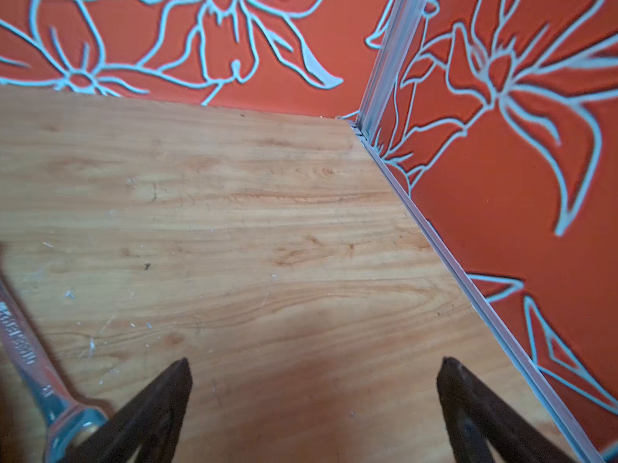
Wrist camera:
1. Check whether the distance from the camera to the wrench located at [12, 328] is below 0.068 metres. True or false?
False.
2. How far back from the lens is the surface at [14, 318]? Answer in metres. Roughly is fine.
0.16
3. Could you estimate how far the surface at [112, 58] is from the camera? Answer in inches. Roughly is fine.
14
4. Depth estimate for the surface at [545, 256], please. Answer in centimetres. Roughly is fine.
26
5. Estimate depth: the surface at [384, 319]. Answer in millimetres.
221
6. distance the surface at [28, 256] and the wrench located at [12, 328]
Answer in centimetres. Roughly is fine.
6
